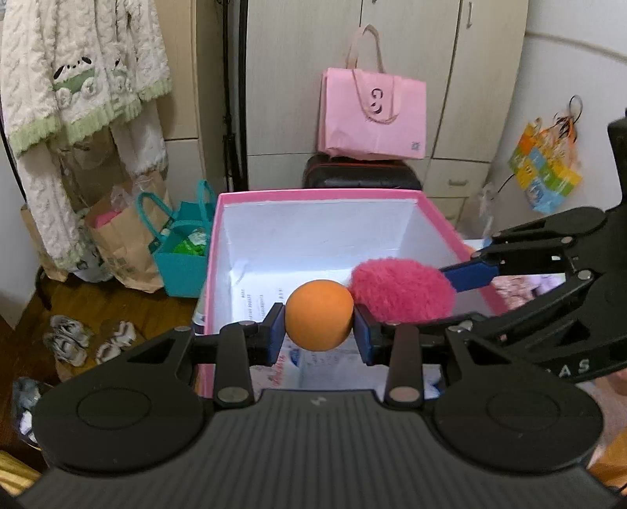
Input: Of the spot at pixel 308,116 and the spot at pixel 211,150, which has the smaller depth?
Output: the spot at pixel 308,116
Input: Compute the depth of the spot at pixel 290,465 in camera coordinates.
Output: 4.0 centimetres
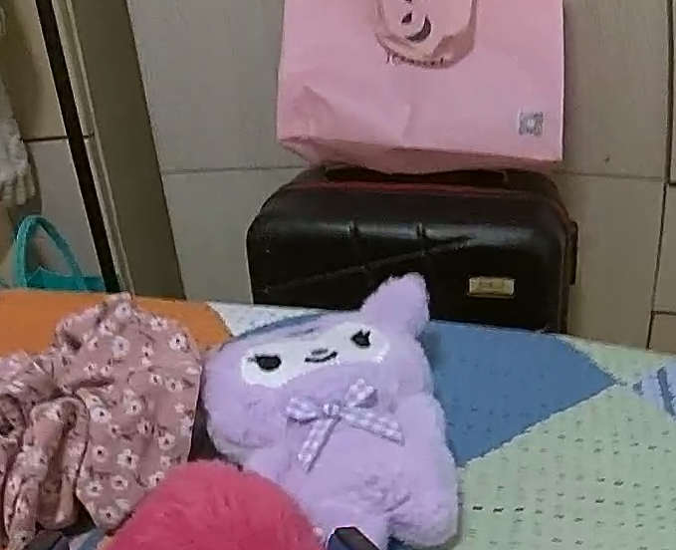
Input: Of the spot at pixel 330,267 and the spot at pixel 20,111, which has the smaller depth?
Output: the spot at pixel 330,267
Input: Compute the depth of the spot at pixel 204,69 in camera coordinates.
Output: 97.2 centimetres
